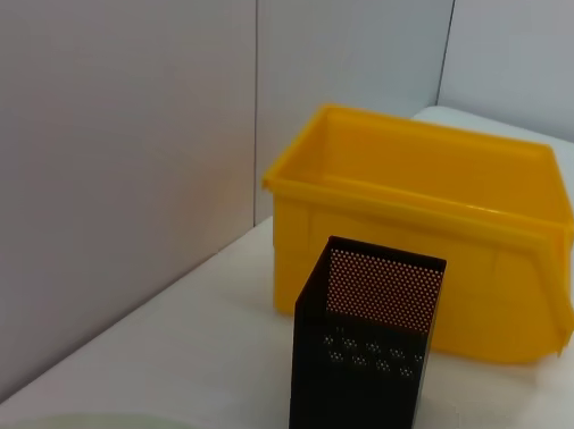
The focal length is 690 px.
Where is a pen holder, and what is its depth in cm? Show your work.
Pixel: (364, 371)
Opposite edges: (293, 342), (425, 368)
Apparent size = sqrt((425 - 293)^2 + (368 - 342)^2) = 135 px
Actual size ≈ 7.2 cm
Distance = focal length * actual size / apparent size = 690 * 7.2 / 135 = 36.8 cm
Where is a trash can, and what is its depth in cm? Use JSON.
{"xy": [432, 246], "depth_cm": 45.2}
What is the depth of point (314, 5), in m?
0.59
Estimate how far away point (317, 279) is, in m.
0.40
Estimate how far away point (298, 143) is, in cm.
49.9
